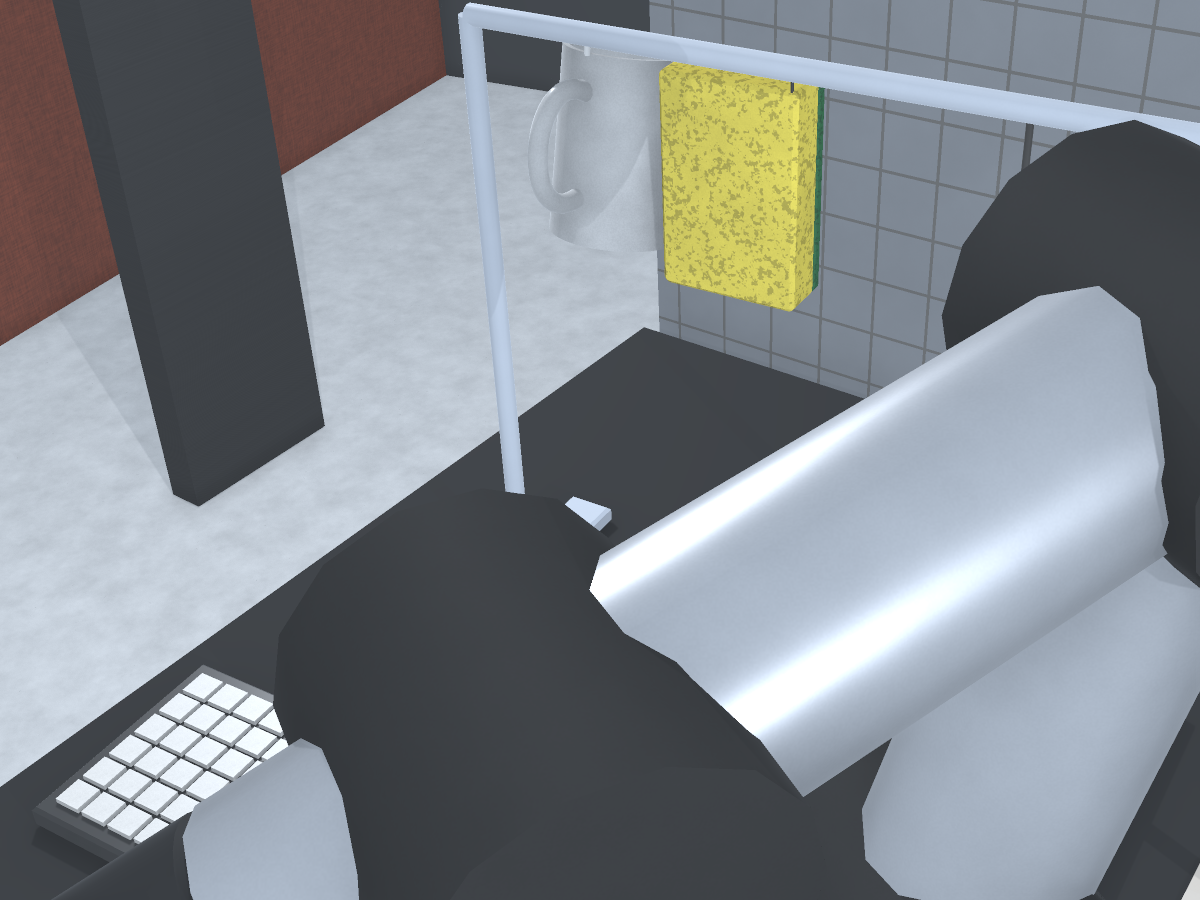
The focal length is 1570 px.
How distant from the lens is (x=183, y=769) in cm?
83.9

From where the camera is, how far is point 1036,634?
382mm

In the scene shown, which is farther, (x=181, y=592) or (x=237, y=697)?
(x=181, y=592)

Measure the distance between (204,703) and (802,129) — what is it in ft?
1.511

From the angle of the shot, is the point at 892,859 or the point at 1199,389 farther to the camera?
the point at 892,859

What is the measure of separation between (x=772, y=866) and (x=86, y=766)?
61.0 centimetres

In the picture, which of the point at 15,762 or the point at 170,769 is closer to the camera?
the point at 170,769

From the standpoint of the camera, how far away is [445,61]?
420.9cm

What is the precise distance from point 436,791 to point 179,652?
2.083 metres

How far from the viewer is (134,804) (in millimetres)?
824

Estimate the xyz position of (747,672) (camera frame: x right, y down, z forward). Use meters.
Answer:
(0.032, 0.049, 0.344)

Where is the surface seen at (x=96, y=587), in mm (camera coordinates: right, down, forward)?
(-782, 214, 2437)

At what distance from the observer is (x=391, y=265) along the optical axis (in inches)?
130.16

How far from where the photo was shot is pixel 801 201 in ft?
2.424

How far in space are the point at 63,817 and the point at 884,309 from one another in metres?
0.654

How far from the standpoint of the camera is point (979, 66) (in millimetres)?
1005

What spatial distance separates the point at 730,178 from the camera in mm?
746
